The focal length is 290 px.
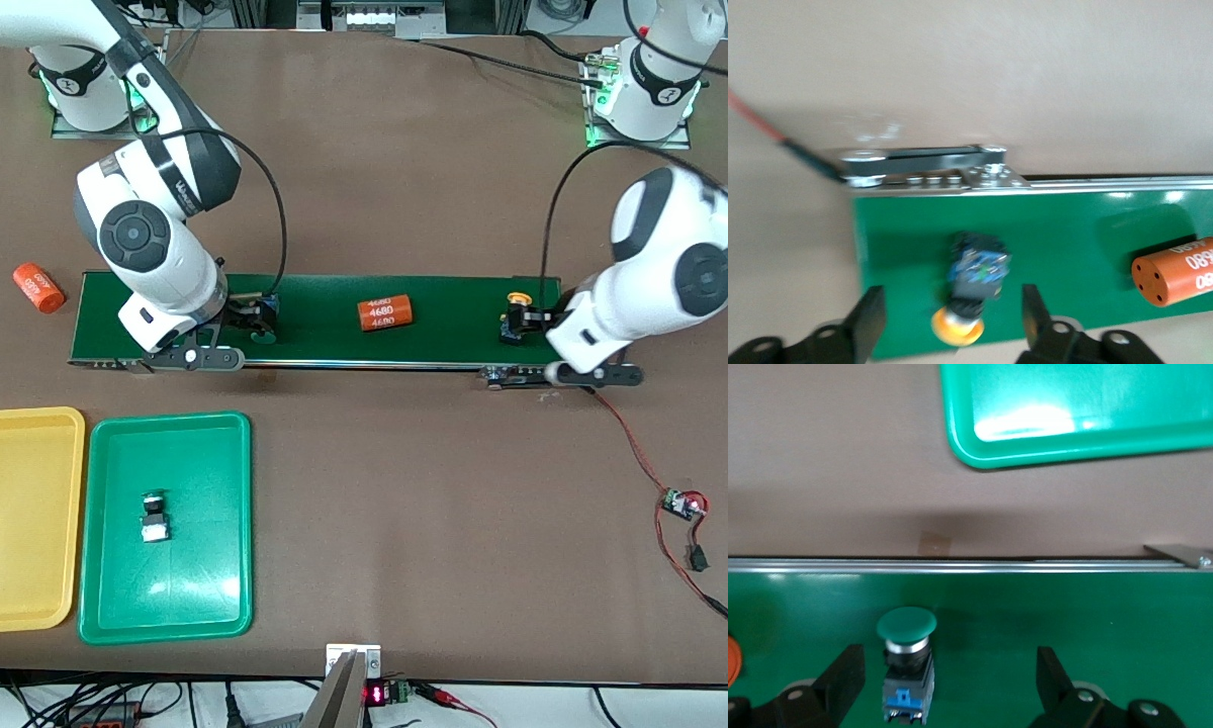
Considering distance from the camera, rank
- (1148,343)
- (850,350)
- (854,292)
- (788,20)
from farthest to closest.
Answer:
(1148,343) > (854,292) > (788,20) > (850,350)

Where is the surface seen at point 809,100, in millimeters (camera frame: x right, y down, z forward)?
(-132, -68, 235)

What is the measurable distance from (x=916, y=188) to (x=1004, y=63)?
0.138 meters

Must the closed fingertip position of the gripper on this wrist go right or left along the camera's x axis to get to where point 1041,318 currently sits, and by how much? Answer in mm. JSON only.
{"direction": "right", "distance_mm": 39}

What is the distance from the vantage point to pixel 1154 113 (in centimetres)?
31.1

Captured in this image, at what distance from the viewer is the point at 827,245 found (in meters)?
0.279

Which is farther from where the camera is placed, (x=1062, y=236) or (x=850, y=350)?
(x=1062, y=236)

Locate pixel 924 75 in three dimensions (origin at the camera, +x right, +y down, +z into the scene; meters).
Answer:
(-0.041, -0.093, 0.248)

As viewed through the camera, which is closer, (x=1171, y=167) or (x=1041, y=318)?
(x=1041, y=318)

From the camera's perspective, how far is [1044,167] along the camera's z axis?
0.303 meters

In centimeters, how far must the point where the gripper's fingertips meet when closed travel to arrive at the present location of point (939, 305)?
9.0

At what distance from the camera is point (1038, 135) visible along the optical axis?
0.949ft

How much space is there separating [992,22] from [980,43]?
0.019m

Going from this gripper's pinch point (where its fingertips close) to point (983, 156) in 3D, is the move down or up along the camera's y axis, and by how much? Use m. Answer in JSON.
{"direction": "up", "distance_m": 0.086}

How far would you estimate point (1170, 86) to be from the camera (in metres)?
0.304

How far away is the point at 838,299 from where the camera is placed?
302 mm

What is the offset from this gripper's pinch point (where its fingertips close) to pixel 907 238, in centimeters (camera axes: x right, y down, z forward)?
(-3.8, -2.2, 5.6)

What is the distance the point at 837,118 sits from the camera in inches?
9.60

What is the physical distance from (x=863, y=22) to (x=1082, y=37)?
189mm

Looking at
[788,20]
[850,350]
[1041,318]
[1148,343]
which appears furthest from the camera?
[1148,343]

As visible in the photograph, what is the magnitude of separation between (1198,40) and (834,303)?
1.500ft

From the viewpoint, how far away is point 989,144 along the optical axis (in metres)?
0.282

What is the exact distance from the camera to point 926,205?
0.214 meters

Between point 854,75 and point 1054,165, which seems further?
point 1054,165

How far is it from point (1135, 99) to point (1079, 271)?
184 millimetres

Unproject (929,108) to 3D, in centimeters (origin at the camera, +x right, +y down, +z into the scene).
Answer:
(-3.8, -6.7, 25.8)

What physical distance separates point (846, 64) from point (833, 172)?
90 mm
